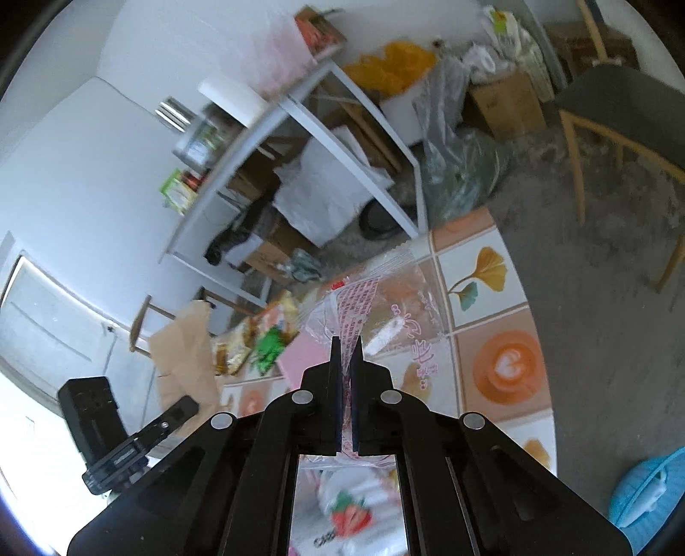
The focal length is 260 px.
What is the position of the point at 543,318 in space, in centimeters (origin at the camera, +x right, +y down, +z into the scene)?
(50.3, 10.0, 54.3)

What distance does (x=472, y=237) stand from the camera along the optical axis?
264mm

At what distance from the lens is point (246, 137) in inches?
23.36

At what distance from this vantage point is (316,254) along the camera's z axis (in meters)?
1.502

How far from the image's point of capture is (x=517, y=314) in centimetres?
19.4

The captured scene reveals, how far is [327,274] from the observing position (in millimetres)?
1336

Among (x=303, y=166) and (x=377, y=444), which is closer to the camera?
(x=377, y=444)

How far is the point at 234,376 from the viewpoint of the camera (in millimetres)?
457

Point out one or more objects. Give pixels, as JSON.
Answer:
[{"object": "clear plastic wrapper", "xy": [385, 300]}]

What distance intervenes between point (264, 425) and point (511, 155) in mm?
1195

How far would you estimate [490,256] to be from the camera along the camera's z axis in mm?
237

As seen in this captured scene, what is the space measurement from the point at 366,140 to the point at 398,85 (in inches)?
14.51

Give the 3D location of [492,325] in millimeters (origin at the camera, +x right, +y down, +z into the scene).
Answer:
(127, 40, 205)

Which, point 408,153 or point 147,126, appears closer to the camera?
point 408,153

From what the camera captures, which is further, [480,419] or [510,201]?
[510,201]

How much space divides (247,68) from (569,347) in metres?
1.054

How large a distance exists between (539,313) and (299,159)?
52.28 inches

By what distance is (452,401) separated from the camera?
0.193 metres
